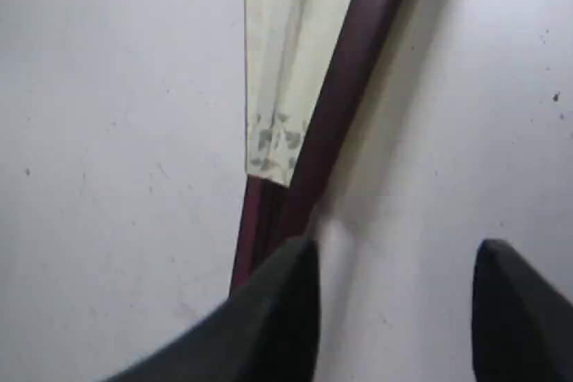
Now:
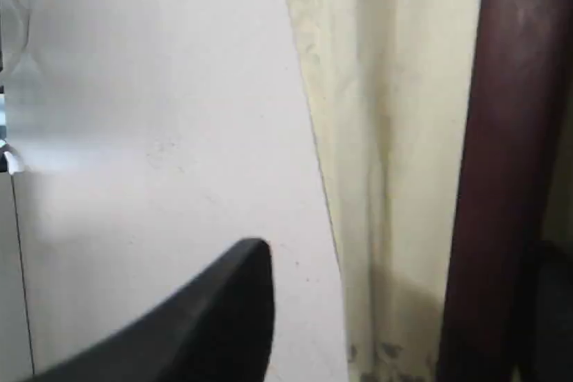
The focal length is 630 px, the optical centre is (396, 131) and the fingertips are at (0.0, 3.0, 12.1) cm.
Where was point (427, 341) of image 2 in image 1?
[305, 112]
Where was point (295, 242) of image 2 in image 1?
[203, 79]
